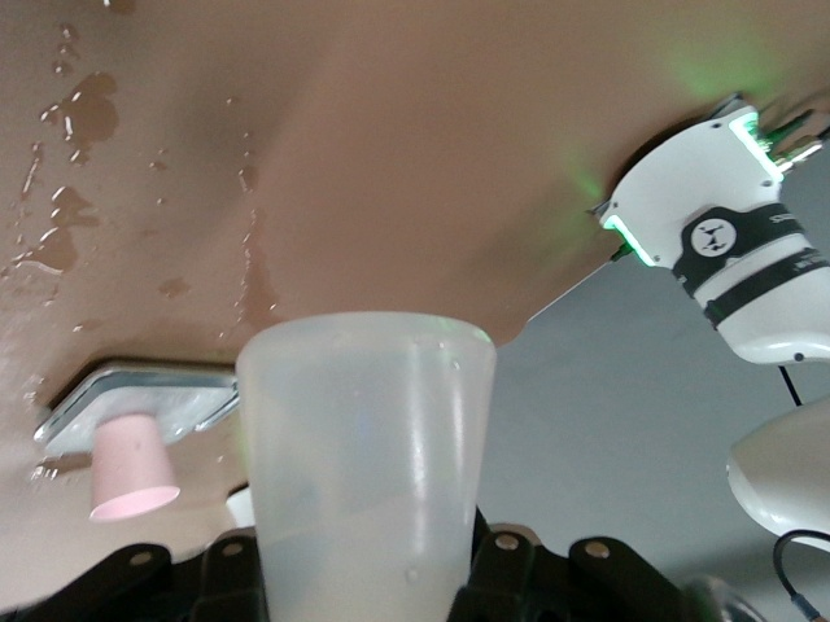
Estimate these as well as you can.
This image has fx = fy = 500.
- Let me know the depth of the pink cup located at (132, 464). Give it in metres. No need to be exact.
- Its depth is about 0.47 m.
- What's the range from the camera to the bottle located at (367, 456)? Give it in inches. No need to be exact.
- Roughly 4 in from the viewpoint.
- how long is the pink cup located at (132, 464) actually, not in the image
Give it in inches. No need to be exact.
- 4 in.
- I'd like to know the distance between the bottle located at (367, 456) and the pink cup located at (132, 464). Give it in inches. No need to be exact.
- Around 18 in, point to point.
